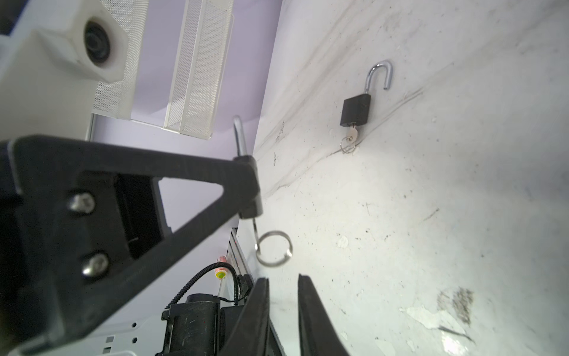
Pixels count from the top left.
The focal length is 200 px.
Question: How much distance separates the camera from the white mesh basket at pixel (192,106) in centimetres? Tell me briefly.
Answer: 40.5 centimetres, roughly.

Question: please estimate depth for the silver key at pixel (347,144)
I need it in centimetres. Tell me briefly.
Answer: That's 23.2 centimetres.

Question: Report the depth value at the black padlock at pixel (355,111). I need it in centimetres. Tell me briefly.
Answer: Roughly 21.3 centimetres from the viewpoint.

